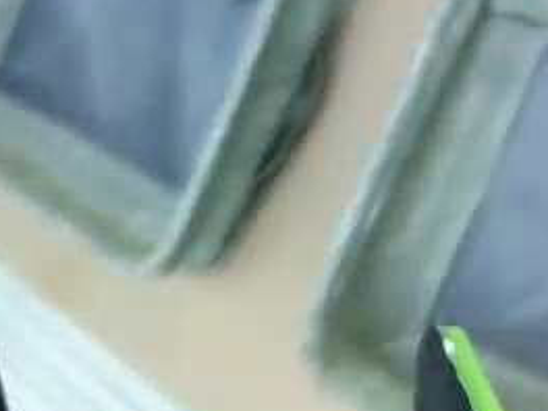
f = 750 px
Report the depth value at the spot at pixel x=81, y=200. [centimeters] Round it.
48 cm
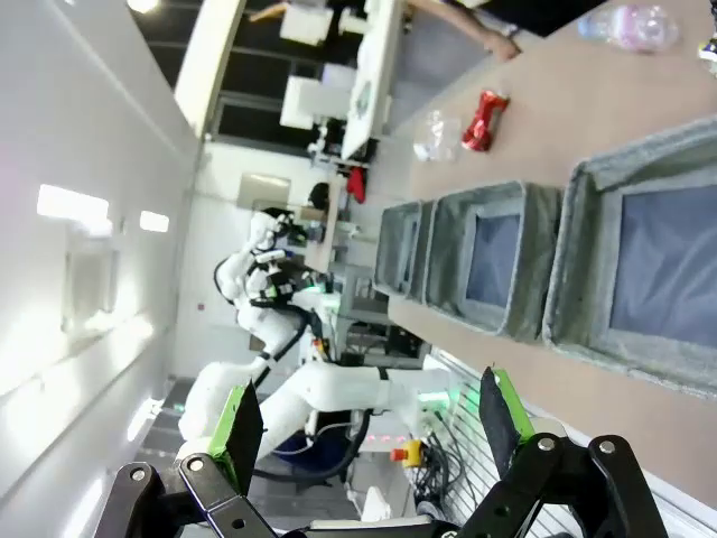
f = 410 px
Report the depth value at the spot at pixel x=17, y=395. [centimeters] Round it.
171 cm
